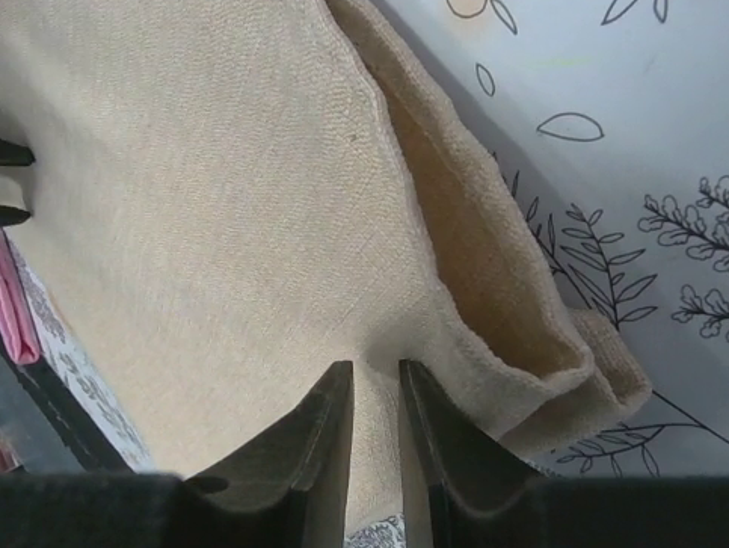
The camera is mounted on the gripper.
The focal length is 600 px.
Q1. Can you see whether the surface at <9, 159> or the surface at <394, 431> is farther from the camera? Tell me briefly.
A1. the surface at <9, 159>

Q2. Can you see whether the surface at <209, 367> or the surface at <257, 141> is farther from the camera? Tell me briefly.
A2. the surface at <209, 367>

Q3. Can you see whether the surface at <135, 542> or the surface at <426, 201> is farther from the camera? Tell me briefly.
A3. the surface at <426, 201>

Q4. Are the camera and the surface at <402, 203> separated by more than 10 inches? True or false?
A4. False

